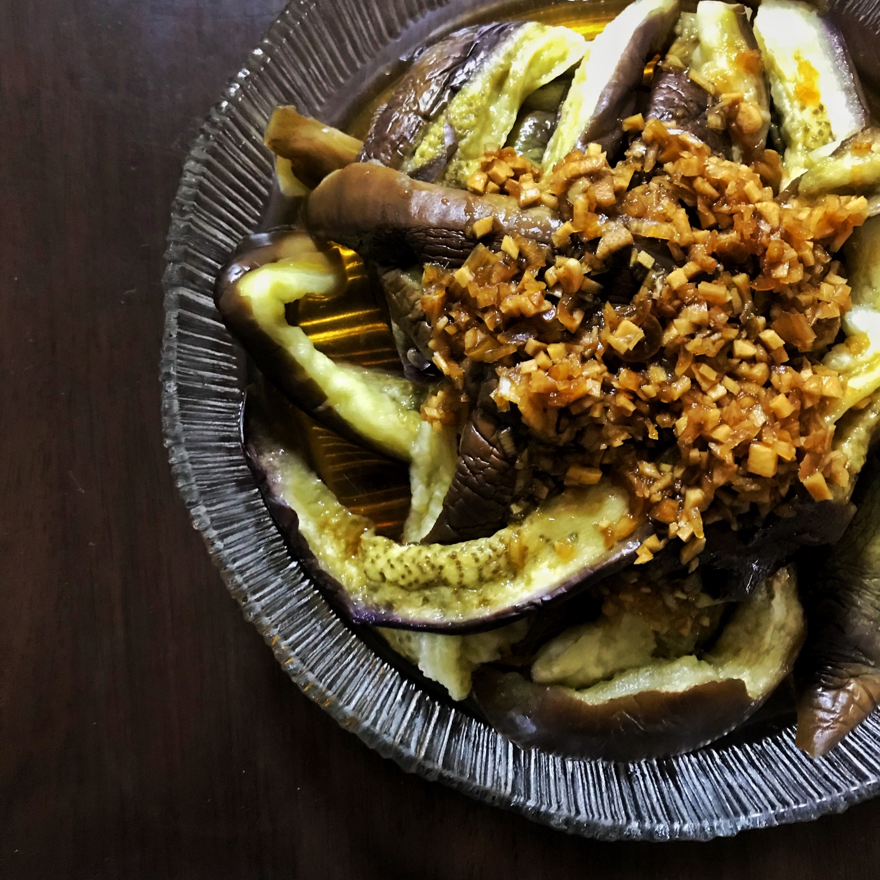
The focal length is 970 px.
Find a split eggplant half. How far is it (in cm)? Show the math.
Pixel: (436, 569)
Opposite edges: (278, 527), (630, 562)
Size in pixels = sqrt((630 - 278)^2 + (562 - 527)^2) = 354 px
True size ≈ 10.3 cm
Distance from the camera = focal length * true size / size in pixels = 970 * 10.3 / 354 = 28.2 cm
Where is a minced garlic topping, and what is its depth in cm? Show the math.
Pixel: (661, 342)
Opposite edges: (475, 247), (827, 405)
Size in pixels = sqrt((827 - 475)^2 + (405 - 247)^2) = 386 px
True size ≈ 10.6 cm
Distance from the camera = focal length * true size / size in pixels = 970 * 10.6 / 386 = 26.6 cm
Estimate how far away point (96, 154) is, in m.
0.373
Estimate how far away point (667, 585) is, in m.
0.290
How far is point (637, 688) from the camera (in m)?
0.298
